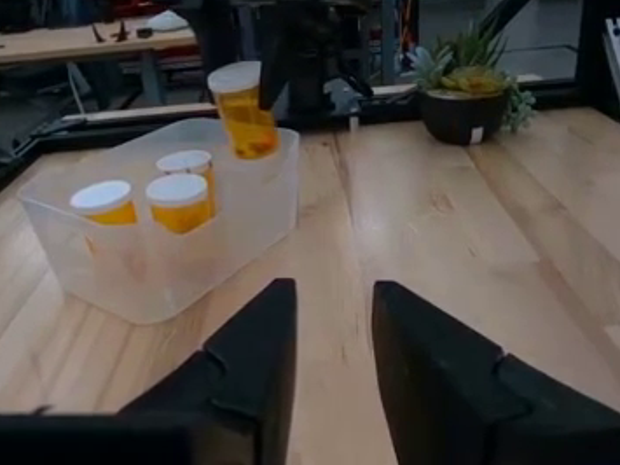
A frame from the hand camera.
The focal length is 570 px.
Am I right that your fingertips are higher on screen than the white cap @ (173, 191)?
no
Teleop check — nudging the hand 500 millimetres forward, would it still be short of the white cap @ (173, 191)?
no
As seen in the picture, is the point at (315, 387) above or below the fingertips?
below
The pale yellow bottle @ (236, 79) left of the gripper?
yes
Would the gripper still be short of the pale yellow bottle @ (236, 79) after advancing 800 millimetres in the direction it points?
no
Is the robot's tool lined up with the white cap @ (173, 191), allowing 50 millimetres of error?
no
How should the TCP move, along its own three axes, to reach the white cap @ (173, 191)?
left: 100 millimetres, down: 73 millimetres, forward: 305 millimetres
